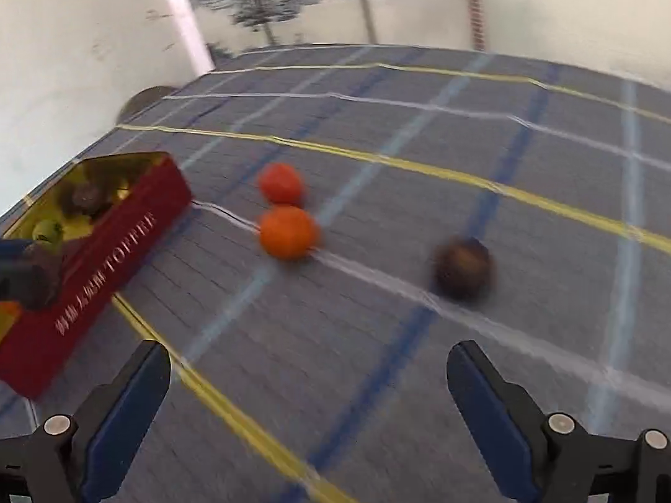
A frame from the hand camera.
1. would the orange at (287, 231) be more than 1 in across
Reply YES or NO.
YES
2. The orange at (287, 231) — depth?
9.1 in
